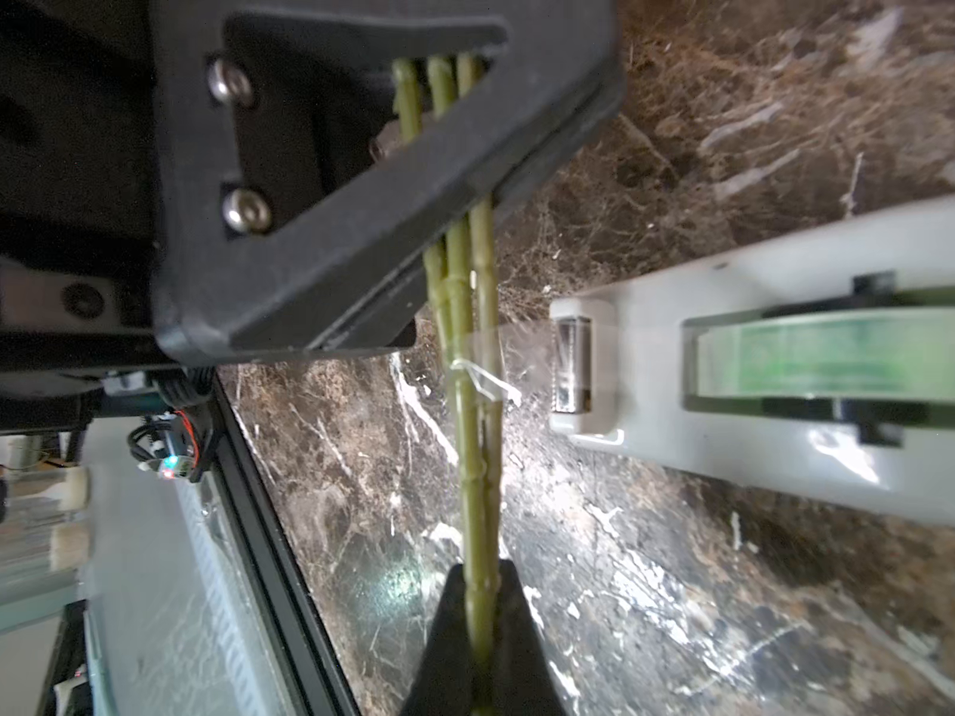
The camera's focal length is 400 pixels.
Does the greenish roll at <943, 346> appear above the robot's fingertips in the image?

Yes.

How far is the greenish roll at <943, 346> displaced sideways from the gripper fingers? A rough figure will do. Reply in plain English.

The left/right gap between the gripper fingers and the greenish roll at <943, 346> measures 3 in to the right.

